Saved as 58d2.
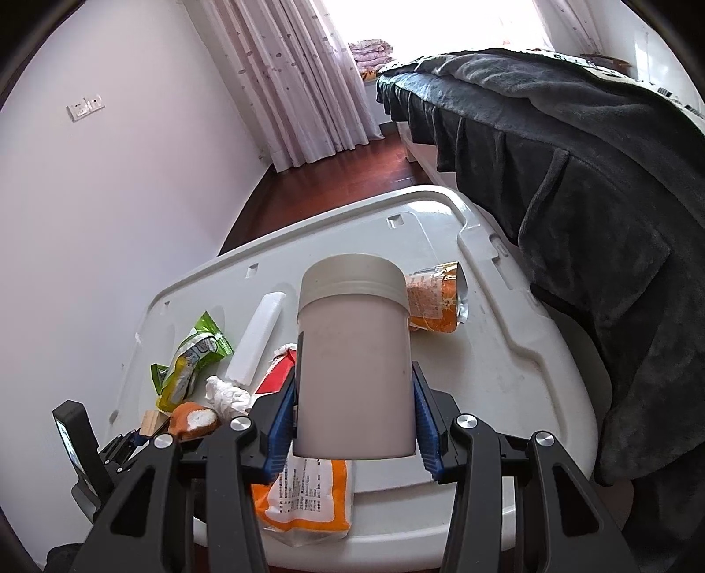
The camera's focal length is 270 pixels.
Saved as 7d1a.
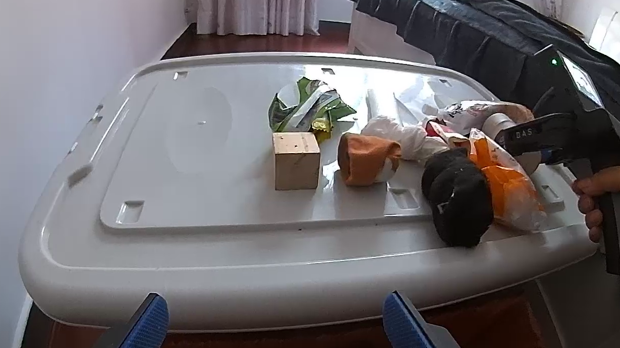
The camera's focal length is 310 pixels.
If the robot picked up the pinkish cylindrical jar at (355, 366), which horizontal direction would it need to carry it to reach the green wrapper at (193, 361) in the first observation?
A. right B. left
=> B. left
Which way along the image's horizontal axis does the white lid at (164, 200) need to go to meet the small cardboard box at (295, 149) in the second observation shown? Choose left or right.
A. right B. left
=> A. right
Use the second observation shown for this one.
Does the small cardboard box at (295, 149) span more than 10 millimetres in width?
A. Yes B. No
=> A. Yes
